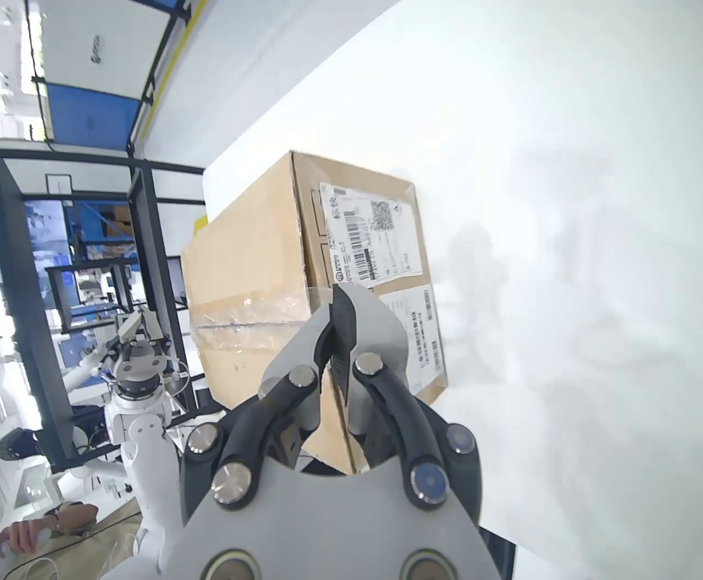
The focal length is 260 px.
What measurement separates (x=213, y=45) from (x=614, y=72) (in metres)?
2.420

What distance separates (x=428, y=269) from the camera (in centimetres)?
29.6

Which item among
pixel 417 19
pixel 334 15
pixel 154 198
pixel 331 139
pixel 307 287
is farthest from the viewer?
pixel 334 15

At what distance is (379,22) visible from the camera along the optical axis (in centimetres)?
27.8

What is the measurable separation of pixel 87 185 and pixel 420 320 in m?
4.556

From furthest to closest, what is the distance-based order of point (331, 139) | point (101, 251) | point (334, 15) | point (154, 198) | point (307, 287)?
1. point (101, 251)
2. point (334, 15)
3. point (154, 198)
4. point (331, 139)
5. point (307, 287)

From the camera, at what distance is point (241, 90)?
1510 mm

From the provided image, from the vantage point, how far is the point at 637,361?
19.3 cm

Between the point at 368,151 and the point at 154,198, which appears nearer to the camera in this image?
the point at 368,151

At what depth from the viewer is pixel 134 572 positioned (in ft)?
1.356

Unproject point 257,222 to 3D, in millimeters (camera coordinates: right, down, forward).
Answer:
(-75, -54, 215)

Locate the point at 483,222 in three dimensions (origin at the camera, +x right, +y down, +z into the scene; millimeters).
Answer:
(128, -65, 253)

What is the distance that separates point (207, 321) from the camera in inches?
13.69

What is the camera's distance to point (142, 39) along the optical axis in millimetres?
1956

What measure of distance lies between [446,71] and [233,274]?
29.2 centimetres

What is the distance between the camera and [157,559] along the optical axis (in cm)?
44.5

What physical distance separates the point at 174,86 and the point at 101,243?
79.15 inches

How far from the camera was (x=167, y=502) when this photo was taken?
47.3 cm

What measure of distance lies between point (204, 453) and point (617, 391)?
293 mm

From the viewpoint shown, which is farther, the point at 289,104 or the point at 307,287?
the point at 289,104

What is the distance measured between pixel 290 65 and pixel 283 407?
5.296ft

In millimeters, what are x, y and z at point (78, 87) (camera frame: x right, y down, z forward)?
(-2621, -1966, 2232)

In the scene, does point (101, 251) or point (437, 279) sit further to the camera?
point (101, 251)
